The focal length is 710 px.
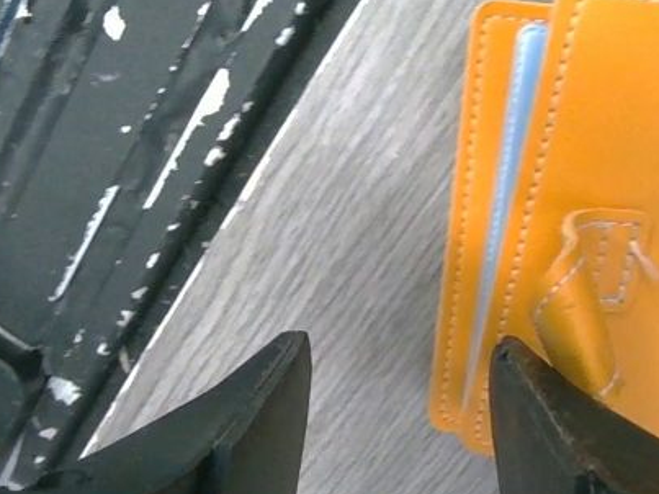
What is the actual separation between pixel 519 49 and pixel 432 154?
35 millimetres

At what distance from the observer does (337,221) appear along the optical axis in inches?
6.88

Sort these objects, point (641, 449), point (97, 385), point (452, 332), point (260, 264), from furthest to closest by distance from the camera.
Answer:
point (97, 385)
point (260, 264)
point (452, 332)
point (641, 449)

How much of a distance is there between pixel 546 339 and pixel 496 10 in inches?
2.70

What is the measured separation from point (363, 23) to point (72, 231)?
0.307 feet

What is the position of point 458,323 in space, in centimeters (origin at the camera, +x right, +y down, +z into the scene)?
(3.0, 1.7, 15.9)

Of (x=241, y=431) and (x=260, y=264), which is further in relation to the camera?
(x=260, y=264)

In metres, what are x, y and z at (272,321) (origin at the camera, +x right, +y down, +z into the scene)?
(-0.014, 0.019, 0.187)

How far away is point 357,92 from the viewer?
16.5 centimetres

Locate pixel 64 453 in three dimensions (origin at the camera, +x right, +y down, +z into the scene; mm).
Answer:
(-78, 61, 217)

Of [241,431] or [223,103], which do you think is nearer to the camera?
[241,431]

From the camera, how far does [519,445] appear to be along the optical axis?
10.6 cm

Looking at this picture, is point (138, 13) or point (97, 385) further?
point (97, 385)

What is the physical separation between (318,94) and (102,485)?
114 mm

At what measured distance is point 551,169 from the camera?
131mm

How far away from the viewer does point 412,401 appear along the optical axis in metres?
0.183

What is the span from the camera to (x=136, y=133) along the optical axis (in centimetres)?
18.1

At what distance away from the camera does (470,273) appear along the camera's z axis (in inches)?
6.02

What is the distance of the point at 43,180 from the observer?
190mm

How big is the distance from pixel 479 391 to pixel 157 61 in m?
0.108

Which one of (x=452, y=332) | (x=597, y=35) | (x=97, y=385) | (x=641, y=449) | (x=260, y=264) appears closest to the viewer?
(x=641, y=449)

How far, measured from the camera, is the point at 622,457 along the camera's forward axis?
0.254 feet

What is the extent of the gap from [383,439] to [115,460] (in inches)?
4.55
